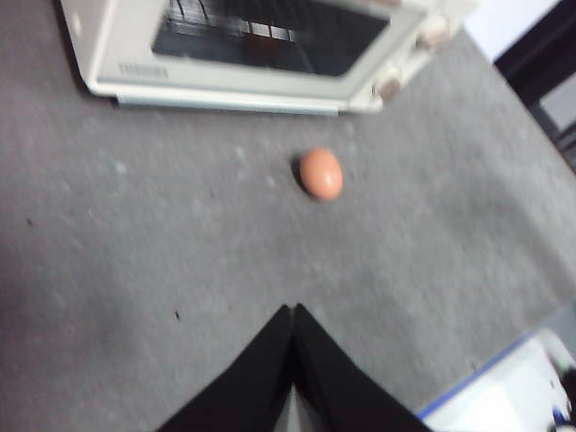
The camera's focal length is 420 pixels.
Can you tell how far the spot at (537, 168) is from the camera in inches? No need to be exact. Roughly 32 inches.
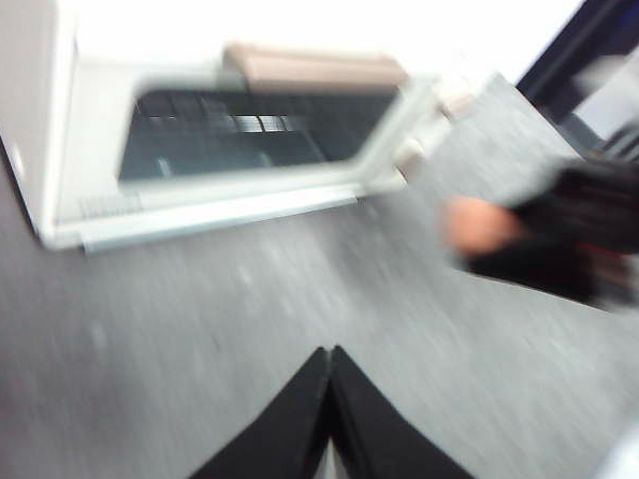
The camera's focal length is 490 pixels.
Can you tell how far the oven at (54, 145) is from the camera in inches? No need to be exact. Roughly 10 inches.
